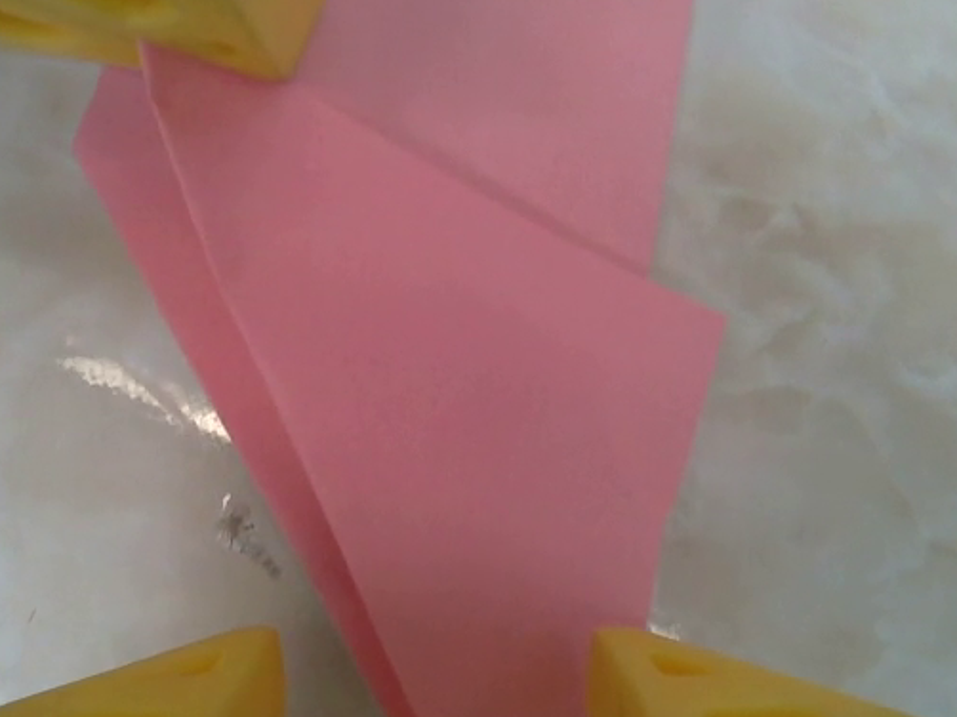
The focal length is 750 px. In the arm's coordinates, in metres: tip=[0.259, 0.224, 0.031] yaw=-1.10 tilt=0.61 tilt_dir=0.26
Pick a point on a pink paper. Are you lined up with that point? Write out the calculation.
Pink paper: at (485, 389)
Spot straight below the gripper: (416, 631)
Gap right in the image ≈ 0.011 m
Gap up in the image ≈ 0.037 m
Image right, in the arm's axes = (cos(yaw), sin(yaw)) = (cos(-1.10), sin(-1.10)) = (0.454, -0.891)
Image up, in the arm's axes = (-sin(yaw), cos(yaw)) = (0.891, 0.454)
Move = gap right × image right + gap up × image up = 0.011 × (0.454, -0.891) + 0.037 × (0.891, 0.454) = (0.038, 0.007) m
Goal = tip + move = (0.259, 0.224) + (0.038, 0.007) = (0.297, 0.231) m
Distance to move = √(0.038² + 0.007²) = 0.039 m
Lined up (within 0.02 m)? 0.039 ≥ 0.02, so no
